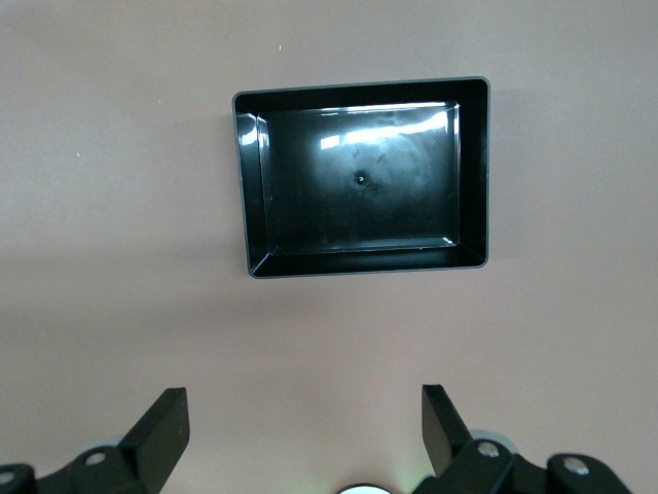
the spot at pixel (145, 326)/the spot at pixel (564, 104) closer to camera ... The spot at pixel (564, 104)
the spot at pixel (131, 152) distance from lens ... 61.2 cm
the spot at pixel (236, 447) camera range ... 70.8 cm
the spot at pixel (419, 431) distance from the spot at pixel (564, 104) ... 57.2 cm
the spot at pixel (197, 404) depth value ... 69.4 cm
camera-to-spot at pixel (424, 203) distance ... 61.2 cm
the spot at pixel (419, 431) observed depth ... 68.8 cm
